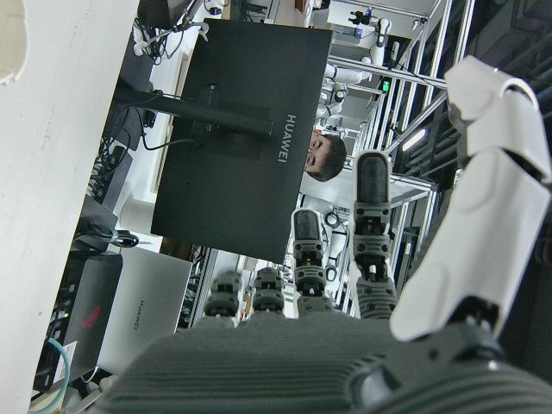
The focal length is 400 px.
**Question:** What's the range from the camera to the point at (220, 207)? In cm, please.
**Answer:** 84.1

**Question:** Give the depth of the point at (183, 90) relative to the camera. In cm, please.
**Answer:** 88.6

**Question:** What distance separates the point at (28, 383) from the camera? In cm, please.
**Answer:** 60.6

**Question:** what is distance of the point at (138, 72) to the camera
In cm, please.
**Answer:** 80.4

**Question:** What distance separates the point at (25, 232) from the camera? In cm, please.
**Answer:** 52.1

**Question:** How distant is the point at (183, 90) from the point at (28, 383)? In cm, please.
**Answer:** 62.2

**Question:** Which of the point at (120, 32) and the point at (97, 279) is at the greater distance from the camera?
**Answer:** point at (97, 279)

